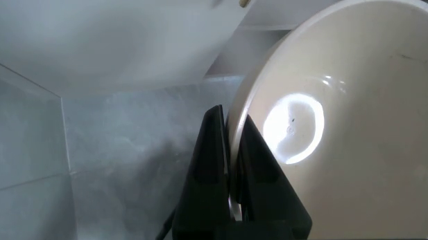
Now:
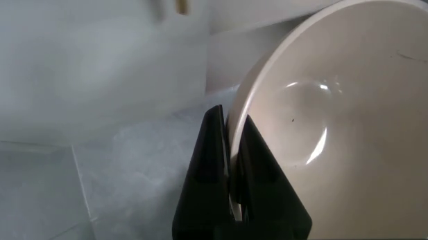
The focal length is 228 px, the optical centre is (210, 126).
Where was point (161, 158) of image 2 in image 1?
[148, 127]
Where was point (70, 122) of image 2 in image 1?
[87, 73]
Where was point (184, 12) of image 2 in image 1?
[245, 5]
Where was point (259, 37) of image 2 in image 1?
[256, 37]
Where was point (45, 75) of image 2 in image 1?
[110, 24]
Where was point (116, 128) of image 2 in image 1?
[116, 90]
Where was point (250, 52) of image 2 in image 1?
[246, 48]
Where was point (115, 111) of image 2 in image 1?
[129, 72]
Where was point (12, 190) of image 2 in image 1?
[16, 125]
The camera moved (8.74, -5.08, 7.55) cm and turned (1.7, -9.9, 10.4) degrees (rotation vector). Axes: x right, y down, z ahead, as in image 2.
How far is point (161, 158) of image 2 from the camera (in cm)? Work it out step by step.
Match in image 1: (148, 127)
Lens distortion: small
With the camera's turn undone = (148, 127) rotated by (-1.7, 9.9, -10.4) degrees = (190, 141)
Disparity in x = 190 − 161 = 29 px
Pixels from centre = 190 − 210 = -20 px
Depth = (focal length × move right − pixels from centre × move ahead) / disparity = (228 × 8.74 − (-20) × 7.55) / 29 = (1992.72 − (-151)) / 29 = 2143.72 / 29 = 73.9 cm
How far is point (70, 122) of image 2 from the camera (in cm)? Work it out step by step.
Match in image 1: (87, 73)
Lens distortion: small
With the camera's turn undone = (87, 73) rotated by (-1.7, 9.9, -10.4) degrees = (128, 102)
Disparity in x = 128 − 70 = 58 px
Pixels from centre = 128 − 210 = -82 px
Depth = (focal length × move right − pixels from centre × move ahead) / disparity = (228 × 8.74 − (-82) × 7.55) / 58 = (1992.72 − (-619.1)) / 58 = 2611.82 / 58 = 45.0 cm
